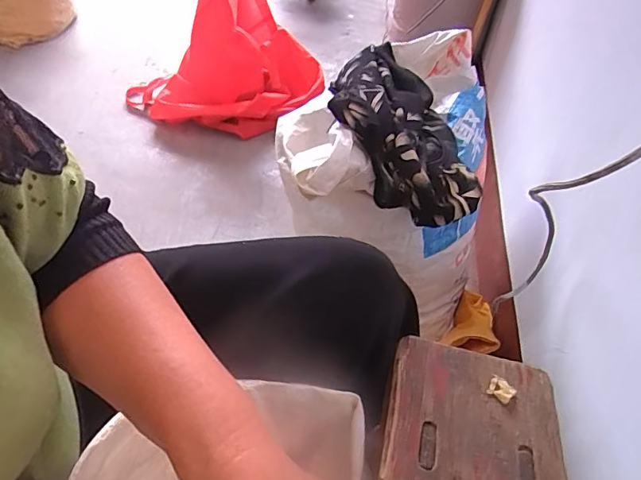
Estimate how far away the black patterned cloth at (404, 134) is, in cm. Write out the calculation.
Edge pixels: (355, 55), (444, 226)
True span ≈ 28.7 cm
Apparent span = √((444 - 355)² + (226 - 55)²) = 193 px
Focal length ≈ 470 px
Distance from the camera = focal length × true span / apparent span = 470 × 28.7 / 193 = 69.9 cm
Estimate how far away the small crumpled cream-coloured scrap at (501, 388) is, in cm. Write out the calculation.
Edge pixels: (490, 380), (514, 397)
True span ≈ 2.5 cm
Apparent span = √((514 - 490)² + (397 - 380)²) = 29 px
Distance from the camera = focal length × true span / apparent span = 470 × 2.5 / 29 = 40.5 cm
